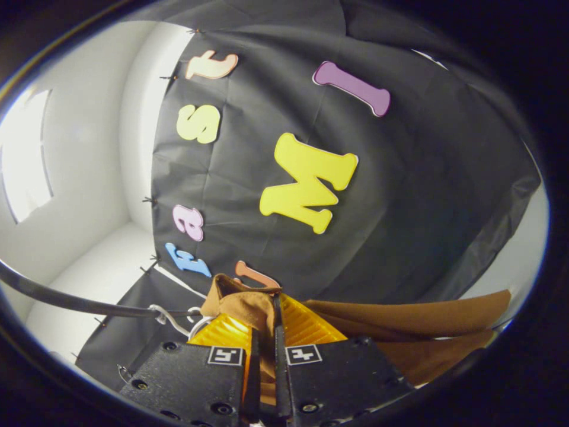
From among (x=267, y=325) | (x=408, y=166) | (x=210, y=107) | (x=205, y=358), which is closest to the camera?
(x=205, y=358)

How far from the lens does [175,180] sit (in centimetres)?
87.6

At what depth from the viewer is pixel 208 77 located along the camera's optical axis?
25.70 inches

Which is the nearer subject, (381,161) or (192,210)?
(381,161)

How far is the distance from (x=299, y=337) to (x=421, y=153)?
74.4cm

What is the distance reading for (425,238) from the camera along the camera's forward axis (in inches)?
24.97

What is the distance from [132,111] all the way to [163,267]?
165.1cm

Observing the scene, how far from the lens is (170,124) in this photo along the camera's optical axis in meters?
0.792

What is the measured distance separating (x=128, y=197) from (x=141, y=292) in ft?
4.079

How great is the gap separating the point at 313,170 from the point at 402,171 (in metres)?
0.334

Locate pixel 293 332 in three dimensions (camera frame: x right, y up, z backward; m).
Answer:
(0.007, -0.074, -0.087)

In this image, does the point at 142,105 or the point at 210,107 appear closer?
the point at 210,107

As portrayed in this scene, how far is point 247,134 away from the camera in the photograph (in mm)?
701

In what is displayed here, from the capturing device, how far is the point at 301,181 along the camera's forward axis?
688mm

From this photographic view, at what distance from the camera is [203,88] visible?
685mm

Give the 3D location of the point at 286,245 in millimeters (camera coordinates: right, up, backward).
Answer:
(10, -151, -794)

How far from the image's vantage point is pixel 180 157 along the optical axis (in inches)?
32.63

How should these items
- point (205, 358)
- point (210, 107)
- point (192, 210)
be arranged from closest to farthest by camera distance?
point (205, 358)
point (210, 107)
point (192, 210)

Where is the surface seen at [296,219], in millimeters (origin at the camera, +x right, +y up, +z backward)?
(45, -25, -742)

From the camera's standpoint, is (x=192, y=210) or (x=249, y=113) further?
(x=192, y=210)

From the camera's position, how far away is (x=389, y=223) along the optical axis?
65.7 centimetres

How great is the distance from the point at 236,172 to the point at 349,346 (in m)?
0.782

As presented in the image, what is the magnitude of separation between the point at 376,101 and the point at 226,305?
742 mm
